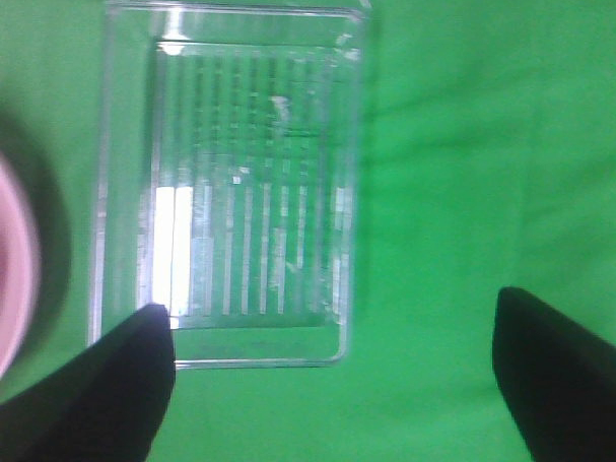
Is the separation between the round pink plate seen at x=18, y=244 and the tool tip below 40cm?
Answer: yes
